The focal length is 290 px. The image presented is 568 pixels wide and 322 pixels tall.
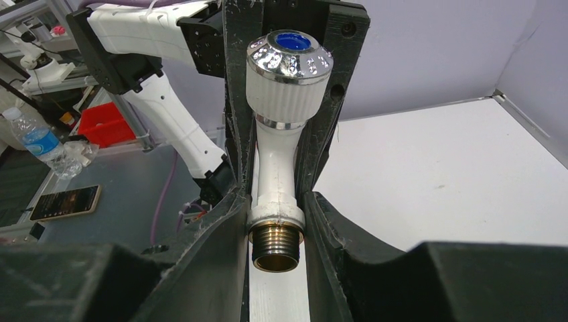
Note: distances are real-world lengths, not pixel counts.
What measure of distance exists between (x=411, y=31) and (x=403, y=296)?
0.79 metres

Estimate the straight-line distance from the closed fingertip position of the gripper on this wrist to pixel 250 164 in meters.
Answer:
0.02

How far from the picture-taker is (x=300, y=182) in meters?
0.16

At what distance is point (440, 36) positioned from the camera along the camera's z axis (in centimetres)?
71.3

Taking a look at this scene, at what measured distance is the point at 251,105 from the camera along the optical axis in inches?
5.43

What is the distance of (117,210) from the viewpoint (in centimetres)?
71.1

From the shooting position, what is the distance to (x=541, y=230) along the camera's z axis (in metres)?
0.53

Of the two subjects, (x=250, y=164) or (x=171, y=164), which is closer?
(x=250, y=164)

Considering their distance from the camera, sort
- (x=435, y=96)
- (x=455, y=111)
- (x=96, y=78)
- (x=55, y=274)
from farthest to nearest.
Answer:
(x=435, y=96) → (x=455, y=111) → (x=96, y=78) → (x=55, y=274)

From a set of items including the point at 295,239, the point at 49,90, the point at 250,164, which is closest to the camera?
the point at 295,239

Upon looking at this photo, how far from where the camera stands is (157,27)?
12.45 inches

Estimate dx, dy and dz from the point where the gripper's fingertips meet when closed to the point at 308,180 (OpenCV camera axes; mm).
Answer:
(17, -7, 10)

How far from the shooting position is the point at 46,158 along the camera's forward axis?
0.76 m

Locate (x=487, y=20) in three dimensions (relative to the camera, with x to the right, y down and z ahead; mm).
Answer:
(499, -337, 693)

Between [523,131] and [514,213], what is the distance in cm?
26.1

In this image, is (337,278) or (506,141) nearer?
(337,278)

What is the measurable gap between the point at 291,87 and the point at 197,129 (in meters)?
0.42

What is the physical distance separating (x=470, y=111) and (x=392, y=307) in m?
0.89

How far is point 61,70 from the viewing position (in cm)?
124.4

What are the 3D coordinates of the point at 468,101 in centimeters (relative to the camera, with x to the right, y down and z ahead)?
(52.5, -16.3, 80.5)

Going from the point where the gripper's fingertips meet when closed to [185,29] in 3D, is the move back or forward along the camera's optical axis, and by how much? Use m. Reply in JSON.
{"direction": "forward", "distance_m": 0.144}

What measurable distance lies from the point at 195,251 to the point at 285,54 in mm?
86

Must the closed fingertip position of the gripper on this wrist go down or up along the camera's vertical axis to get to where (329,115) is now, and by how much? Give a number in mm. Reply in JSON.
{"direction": "up", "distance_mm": 43}

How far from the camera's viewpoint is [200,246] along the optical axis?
73 mm

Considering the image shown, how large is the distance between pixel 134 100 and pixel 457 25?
74.1cm

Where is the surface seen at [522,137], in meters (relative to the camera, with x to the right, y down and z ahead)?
(0.581, -0.054, 0.688)

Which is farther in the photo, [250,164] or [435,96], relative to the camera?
[435,96]
